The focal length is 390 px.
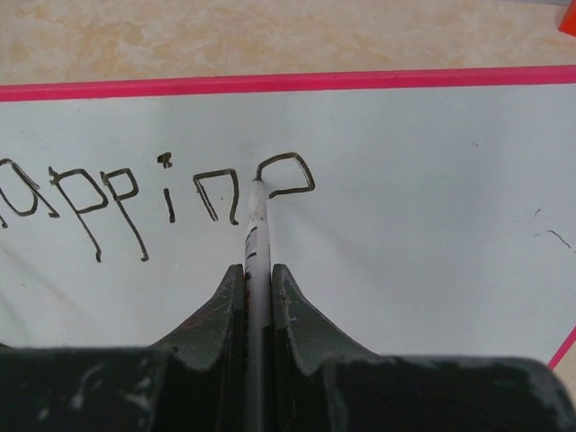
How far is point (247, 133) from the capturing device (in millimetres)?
168

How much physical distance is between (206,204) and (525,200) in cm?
15.2

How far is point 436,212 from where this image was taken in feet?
0.628

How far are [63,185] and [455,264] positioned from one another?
20.7 centimetres

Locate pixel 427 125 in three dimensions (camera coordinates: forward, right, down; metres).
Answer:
(0.164, 0.058, -0.038)

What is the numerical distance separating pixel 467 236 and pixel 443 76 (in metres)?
0.086

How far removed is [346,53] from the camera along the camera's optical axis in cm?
42.6

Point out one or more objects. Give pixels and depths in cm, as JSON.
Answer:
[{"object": "marker", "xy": [258, 216], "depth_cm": 16.1}]

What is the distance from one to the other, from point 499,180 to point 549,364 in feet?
0.558

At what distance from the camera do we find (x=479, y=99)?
0.513 feet

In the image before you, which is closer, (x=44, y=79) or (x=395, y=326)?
(x=395, y=326)

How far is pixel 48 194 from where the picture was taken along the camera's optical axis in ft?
0.628

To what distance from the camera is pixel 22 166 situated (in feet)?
0.593

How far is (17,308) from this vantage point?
0.253 m

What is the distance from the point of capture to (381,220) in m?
0.195

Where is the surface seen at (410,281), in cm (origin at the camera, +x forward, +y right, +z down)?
(22.2, 6.9, 3.7)

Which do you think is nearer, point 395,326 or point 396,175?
point 396,175

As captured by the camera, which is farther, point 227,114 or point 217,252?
point 217,252
